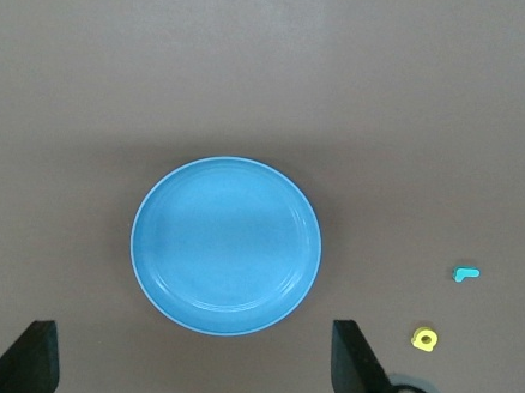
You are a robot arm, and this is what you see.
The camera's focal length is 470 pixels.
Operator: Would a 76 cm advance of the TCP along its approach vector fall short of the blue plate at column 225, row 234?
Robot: No.
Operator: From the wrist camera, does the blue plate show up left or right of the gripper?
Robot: right
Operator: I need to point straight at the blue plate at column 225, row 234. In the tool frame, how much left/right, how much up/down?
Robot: Right 1.0 cm and down 5.2 cm.
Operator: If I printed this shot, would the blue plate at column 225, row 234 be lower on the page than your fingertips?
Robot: No.
